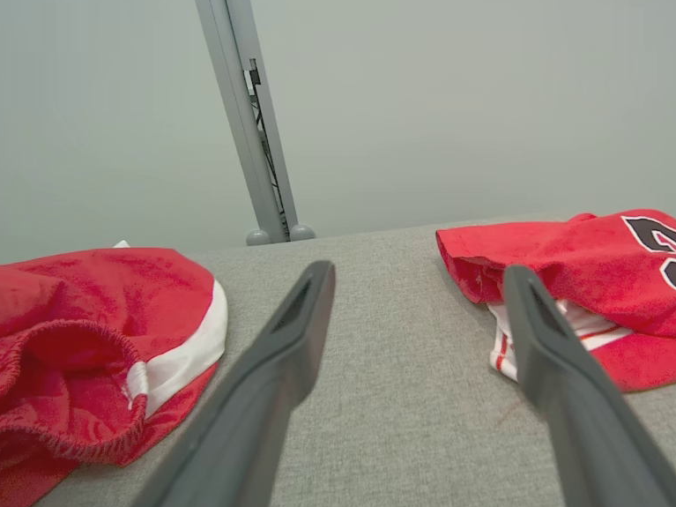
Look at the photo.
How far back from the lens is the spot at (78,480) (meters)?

0.230 m

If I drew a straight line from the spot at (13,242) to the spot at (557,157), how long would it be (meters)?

0.881 m

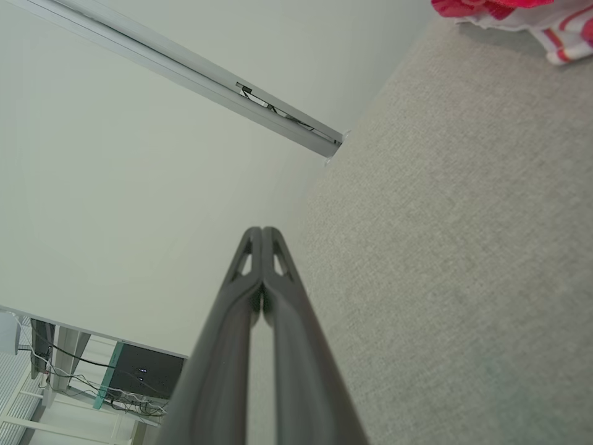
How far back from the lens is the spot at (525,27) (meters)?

0.192 m

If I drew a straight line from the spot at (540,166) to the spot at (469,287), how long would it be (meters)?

0.070 m

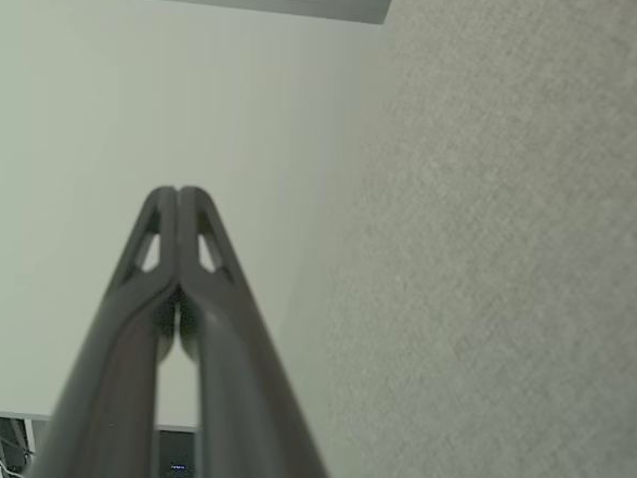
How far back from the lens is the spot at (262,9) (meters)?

0.628 m

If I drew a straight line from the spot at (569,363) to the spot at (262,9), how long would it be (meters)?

0.556 m

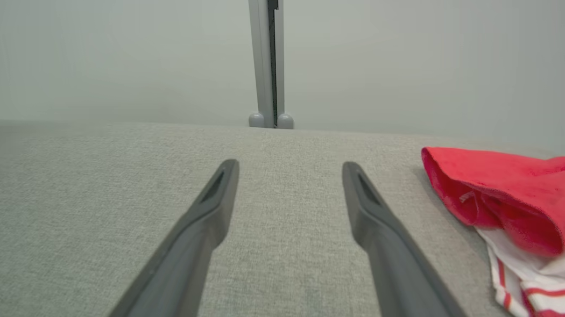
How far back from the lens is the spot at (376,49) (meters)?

0.511 m

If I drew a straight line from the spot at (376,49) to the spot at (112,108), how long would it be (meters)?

0.660 m

